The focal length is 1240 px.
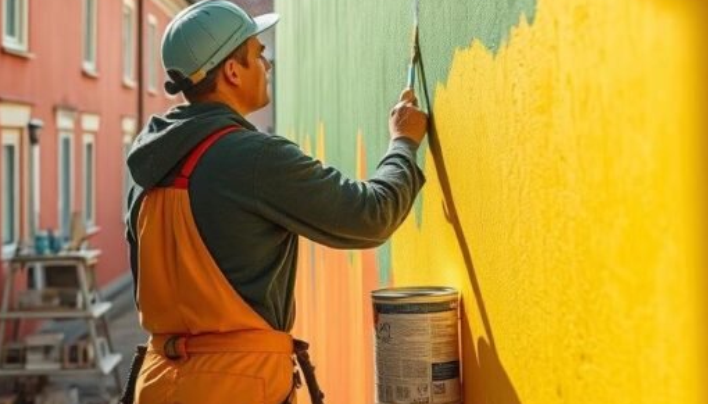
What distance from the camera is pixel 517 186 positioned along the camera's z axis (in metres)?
1.73

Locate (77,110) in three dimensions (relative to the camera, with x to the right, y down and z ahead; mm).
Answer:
(-3709, -1224, 16342)

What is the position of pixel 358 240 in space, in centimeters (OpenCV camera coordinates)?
(1, 9, 279)

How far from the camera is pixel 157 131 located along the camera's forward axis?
10.4ft

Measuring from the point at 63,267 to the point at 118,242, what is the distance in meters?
8.77

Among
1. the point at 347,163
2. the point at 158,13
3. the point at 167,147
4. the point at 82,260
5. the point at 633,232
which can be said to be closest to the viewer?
the point at 633,232

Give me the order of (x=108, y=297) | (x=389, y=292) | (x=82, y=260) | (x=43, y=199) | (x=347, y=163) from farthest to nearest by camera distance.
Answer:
1. (x=108, y=297)
2. (x=43, y=199)
3. (x=82, y=260)
4. (x=347, y=163)
5. (x=389, y=292)

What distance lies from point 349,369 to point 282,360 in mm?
1786

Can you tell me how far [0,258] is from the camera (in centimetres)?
1148

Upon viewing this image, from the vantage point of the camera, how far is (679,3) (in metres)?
1.08

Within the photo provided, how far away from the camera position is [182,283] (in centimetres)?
304

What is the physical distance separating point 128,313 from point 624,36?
18.6 meters

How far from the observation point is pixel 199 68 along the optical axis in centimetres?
319

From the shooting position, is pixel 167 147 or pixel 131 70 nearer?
pixel 167 147

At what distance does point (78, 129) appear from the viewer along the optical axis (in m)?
16.5

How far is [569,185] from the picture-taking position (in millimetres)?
1435

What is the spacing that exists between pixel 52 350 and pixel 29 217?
300 centimetres

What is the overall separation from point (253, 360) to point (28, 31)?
1088 centimetres

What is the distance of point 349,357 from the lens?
191 inches

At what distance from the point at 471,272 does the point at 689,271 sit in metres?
1.10

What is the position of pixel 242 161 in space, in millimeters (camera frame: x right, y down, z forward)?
(-268, -96, 2951)

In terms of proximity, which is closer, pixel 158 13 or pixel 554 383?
pixel 554 383
